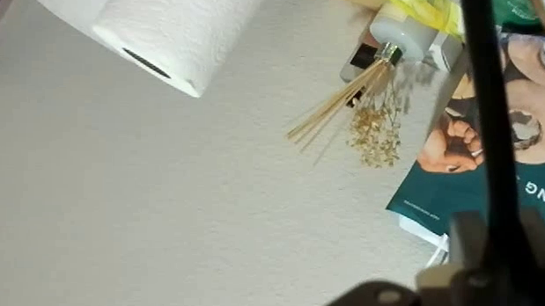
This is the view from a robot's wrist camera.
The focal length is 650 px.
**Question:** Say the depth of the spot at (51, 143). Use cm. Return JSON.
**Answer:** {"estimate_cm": 112.8}

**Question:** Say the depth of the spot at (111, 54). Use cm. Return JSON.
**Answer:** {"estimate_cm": 114.1}

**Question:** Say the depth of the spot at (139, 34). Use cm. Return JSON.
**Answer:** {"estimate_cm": 56.3}

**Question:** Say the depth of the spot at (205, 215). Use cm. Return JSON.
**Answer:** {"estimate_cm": 95.7}

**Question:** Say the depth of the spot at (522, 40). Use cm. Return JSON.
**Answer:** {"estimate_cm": 67.4}

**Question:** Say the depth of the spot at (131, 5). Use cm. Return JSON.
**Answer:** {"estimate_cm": 56.8}

